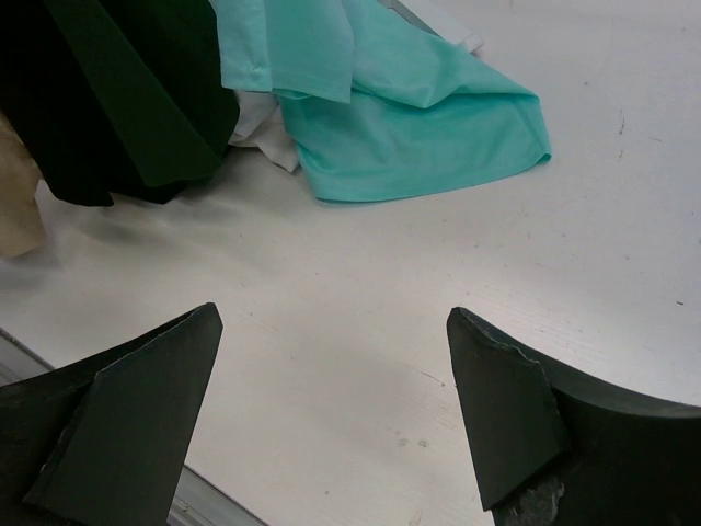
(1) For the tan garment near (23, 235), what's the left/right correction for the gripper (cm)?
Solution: Left by 32.0 cm.
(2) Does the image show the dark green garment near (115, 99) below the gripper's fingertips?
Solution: No.
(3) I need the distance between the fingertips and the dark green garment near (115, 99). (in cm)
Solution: 29.6 cm.
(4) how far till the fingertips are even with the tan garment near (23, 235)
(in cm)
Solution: 20.9 cm.
